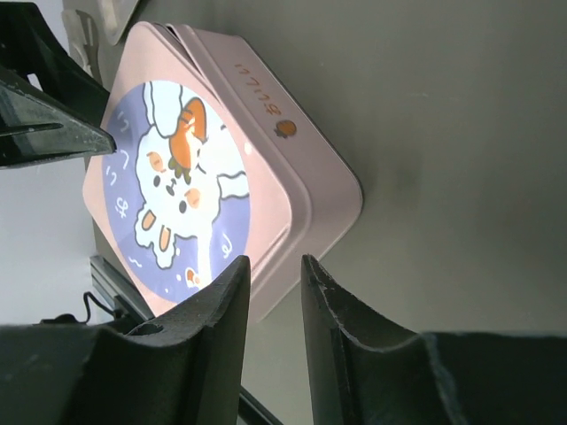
Q1. Which is nearest the camera out of point (91, 207) and point (275, 131)?
A1. point (275, 131)

Q2. Point (555, 136) and point (41, 197): which one is nearer to the camera?
A2. point (555, 136)

Q3. From this vantage point, how far off is point (377, 134) in inches? Digits only.
A3. 7.5

Q4. Please tell me the depth of point (41, 78) as seen from the camera. (Unit: inches) Digits only.
A4. 11.1

Q5. Camera-to-point (230, 65) range in inches? Digits only.
A5. 8.9

Q6. What distance is there between point (377, 134) and point (555, 136) in inches? Digits only.
A6. 3.2

